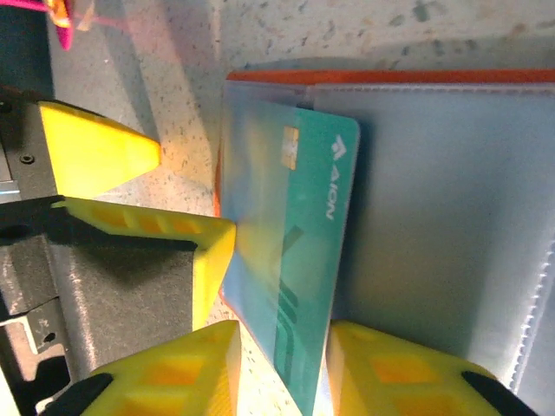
Which of these two is further from the camera: the spot at pixel (289,89), the spot at pixel (215,115)? the spot at pixel (215,115)
How much farther away does the spot at pixel (349,84) sit than the spot at pixel (512,68) (meters)? 0.025 metres
Could you estimate how far the spot at pixel (297,68) is from the camera (meters)? 0.106 metres
